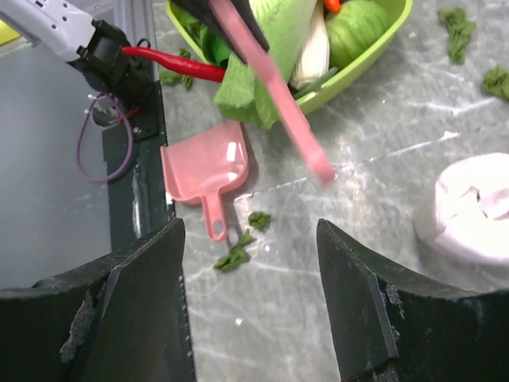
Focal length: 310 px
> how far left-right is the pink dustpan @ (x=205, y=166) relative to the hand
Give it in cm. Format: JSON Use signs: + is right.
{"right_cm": -9}
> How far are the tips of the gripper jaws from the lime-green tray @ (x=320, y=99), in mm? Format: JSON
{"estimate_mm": 338}
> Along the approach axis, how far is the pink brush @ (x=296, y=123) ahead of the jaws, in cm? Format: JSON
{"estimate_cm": 5}
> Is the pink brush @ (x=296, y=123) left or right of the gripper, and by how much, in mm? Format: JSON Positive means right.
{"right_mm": 24}
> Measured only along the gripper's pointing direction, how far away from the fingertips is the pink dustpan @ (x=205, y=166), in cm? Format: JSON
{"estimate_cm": 27}
